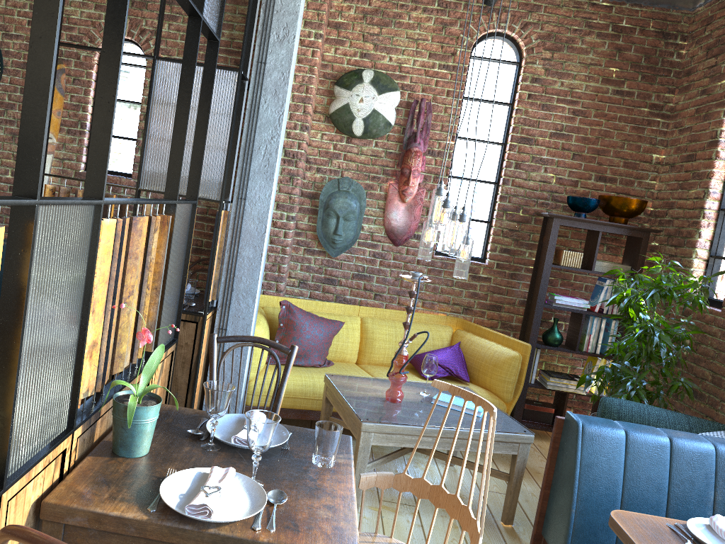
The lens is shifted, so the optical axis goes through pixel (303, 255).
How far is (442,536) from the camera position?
302cm

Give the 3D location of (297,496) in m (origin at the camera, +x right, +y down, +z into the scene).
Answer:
(-0.01, 0.64, 1.66)

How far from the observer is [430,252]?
3.48 meters

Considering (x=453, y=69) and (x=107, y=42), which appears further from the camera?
(x=453, y=69)

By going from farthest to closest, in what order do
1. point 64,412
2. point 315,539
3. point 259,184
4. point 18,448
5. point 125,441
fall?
point 259,184
point 125,441
point 64,412
point 315,539
point 18,448

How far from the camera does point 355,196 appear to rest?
481 cm

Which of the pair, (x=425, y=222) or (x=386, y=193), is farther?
(x=386, y=193)

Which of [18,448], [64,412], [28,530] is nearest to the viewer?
[28,530]

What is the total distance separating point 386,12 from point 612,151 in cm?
203

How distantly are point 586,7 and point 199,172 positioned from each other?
11.9 feet

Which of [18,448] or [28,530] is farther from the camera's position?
[18,448]

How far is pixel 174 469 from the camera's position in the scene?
170 cm

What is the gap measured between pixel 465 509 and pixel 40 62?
1.66 meters

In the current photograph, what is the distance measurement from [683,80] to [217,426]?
174 inches

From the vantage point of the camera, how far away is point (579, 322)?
4589mm

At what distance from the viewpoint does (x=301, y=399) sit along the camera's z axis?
3906 mm

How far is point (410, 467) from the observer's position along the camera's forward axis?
377 cm

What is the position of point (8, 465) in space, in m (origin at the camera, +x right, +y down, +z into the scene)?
(-0.62, 0.44, 1.32)

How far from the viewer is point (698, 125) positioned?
4317 millimetres

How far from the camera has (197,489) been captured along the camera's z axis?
5.28ft

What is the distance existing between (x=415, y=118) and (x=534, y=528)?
3.13 meters

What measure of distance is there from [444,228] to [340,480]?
5.73ft

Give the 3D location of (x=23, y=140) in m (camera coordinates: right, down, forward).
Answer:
(-0.54, -0.22, 1.21)
